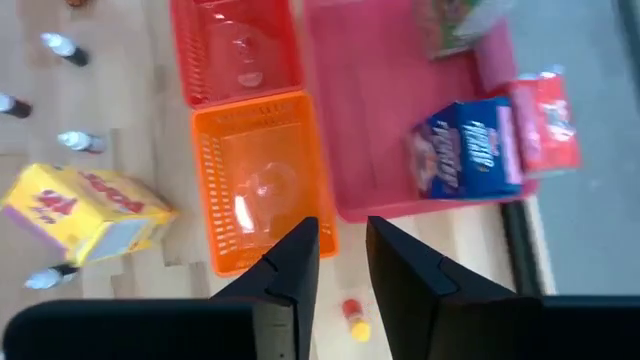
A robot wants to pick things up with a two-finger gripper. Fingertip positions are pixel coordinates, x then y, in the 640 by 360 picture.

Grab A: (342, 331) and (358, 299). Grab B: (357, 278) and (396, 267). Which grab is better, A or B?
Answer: A

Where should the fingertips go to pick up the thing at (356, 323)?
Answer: [[335, 325], [374, 310]]

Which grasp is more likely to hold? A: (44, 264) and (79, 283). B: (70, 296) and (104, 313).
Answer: A

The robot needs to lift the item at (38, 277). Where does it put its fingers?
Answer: [[57, 255], [65, 293]]

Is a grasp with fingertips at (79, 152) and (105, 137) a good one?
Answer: Yes

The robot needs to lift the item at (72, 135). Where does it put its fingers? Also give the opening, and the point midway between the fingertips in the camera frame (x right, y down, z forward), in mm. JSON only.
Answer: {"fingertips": [[85, 162], [97, 126]], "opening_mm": 39, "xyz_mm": [-237, -37, 336]}

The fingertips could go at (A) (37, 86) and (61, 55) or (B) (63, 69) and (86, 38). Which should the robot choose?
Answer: B

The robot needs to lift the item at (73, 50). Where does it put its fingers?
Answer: [[64, 69], [86, 39]]

